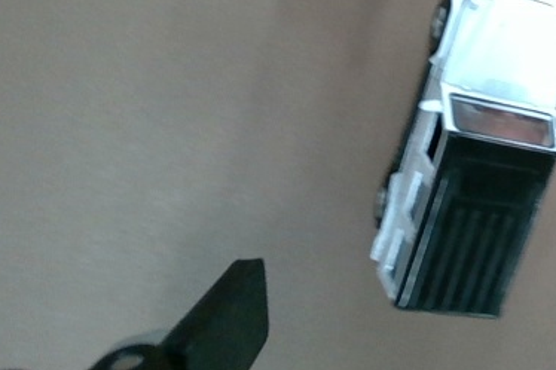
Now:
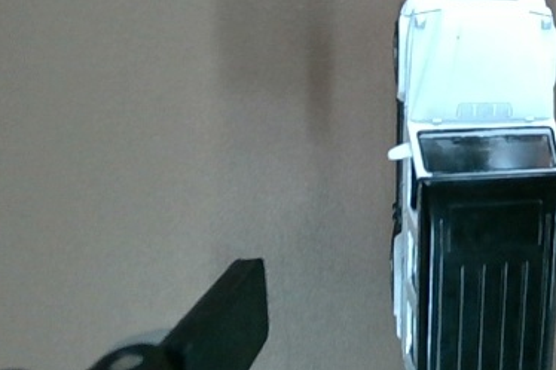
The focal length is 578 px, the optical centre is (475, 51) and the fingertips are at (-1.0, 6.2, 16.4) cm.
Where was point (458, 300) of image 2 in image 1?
[448, 236]
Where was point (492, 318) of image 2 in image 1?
[470, 256]
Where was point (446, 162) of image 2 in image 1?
[468, 123]
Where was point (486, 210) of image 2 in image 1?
[492, 169]
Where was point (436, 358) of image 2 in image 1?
[418, 279]
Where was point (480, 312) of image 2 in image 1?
[464, 249]
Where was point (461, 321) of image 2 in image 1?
[446, 252]
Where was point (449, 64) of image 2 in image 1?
[488, 44]
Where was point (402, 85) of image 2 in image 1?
[442, 51]
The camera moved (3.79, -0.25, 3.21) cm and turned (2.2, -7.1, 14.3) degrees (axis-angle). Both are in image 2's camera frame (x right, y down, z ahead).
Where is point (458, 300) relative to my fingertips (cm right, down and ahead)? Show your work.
Match in image 1: (448, 236)
Lens distortion: small
Without the rotation = (448, 236) rotated by (-2.2, 7.1, -14.3) degrees = (569, 254)
Parallax in x = 569 - 458 = 111 px
Pixels from centre = 569 - 475 = 94 px
Depth = (focal length * move right - pixels from centre * move ahead) / parallax = (578 * 3.79 - 94 * 3.21) / 111 = (2190.62 - 301.74) / 111 = 1888.88 / 111 = 17.0 cm
Right of the camera = (x - centre x) * depth / focal length = (458 - 475) * 17.0 / 578 = -0.5 cm
Down from the camera = (y - centre y) * depth / focal length = (300 - 51) * 17.0 / 578 = 7.3 cm
Offset = (right, down, depth) - fingertips = (-0.5, 7.3, 17.0) - (-1.0, 6.2, 16.4) = (0.5, 1.1, 0.6) cm
If I closed now, would that point be between the fingertips? maybe
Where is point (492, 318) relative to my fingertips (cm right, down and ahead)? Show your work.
Match in image 1: (470, 256)
Lens distortion: small
Without the rotation = (470, 256) rotated by (-2.2, 7.1, -14.3) degrees = (597, 270)
Parallax in x = 597 - 492 = 105 px
Pixels from centre = 597 - 475 = 122 px
Depth = (focal length * move right - pixels from centre * move ahead) / parallax = (578 * 3.79 - 122 * 3.21) / 105 = (2190.62 - 391.62) / 105 = 1799 / 105 = 17.1 cm
Right of the camera = (x - centre x) * depth / focal length = (492 - 475) * 17.1 / 578 = 0.5 cm
Down from the camera = (y - centre y) * depth / focal length = (318 - 51) * 17.1 / 578 = 7.9 cm
Offset = (right, down, depth) - fingertips = (0.5, 7.9, 17.1) - (-1.0, 6.2, 16.4) = (1.5, 1.7, 0.7) cm
If I closed now, would that point be between the fingertips? no
